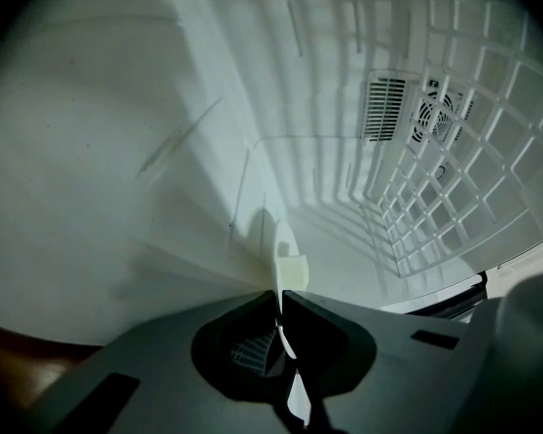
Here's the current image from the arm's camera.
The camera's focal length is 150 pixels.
1. Could you tell me how far apart the spot at pixel x=282, y=213 and the spot at pixel x=298, y=88 really are in mm? Just the number.
202
2. When you look at this photo, can you tell me which of the two, the spot at pixel x=356, y=200 or the spot at pixel x=179, y=184, is positioned farther away from the camera that took it?
spot at pixel x=356, y=200
3. Which of these is closer to the viewer: the spot at pixel x=298, y=88 or the spot at pixel x=186, y=135?
spot at pixel x=186, y=135
